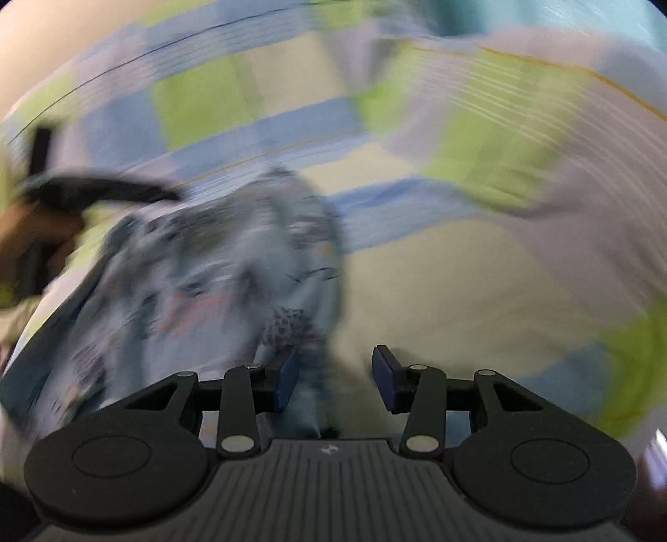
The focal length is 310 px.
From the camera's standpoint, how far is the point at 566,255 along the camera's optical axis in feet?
0.57

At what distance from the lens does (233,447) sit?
0.06m

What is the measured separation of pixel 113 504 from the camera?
0.03m

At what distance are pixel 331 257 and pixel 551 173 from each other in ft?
0.60

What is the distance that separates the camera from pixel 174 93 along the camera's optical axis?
0.43 meters

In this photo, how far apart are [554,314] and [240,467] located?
0.18 m

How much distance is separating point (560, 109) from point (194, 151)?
522 mm

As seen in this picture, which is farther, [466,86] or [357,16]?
[357,16]

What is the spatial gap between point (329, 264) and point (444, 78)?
260mm

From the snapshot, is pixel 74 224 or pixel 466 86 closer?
pixel 74 224

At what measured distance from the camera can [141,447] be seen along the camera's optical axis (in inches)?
1.89

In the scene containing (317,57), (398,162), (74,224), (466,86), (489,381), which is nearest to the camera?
(489,381)

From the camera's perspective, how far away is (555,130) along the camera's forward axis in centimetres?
16.9

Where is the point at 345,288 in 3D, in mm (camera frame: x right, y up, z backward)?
(10, -5, -205)

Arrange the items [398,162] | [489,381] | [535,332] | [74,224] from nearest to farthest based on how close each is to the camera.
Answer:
[489,381], [535,332], [74,224], [398,162]

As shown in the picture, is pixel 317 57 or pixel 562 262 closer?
pixel 562 262

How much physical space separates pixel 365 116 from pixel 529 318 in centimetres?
44.1

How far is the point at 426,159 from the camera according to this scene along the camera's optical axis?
31.9cm

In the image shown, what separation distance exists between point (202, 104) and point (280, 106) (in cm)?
13.9

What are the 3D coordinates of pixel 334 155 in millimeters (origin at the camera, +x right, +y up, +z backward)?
(7, 185, -441)

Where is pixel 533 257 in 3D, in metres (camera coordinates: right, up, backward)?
(0.144, 0.016, -0.187)

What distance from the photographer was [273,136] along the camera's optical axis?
48.6 centimetres

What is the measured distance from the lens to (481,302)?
0.554 feet
